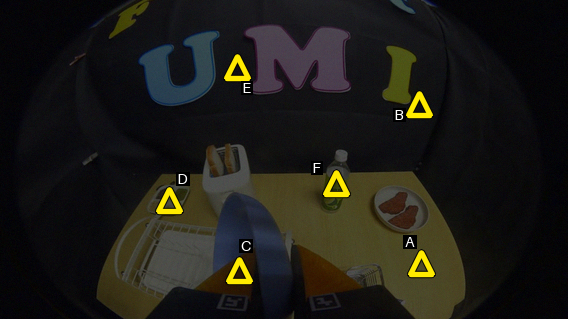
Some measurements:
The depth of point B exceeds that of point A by three hundred thirteen millimetres.
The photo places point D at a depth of five hundred twenty-nine millimetres.
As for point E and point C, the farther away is point E.
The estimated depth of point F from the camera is four hundred twenty-five millimetres.
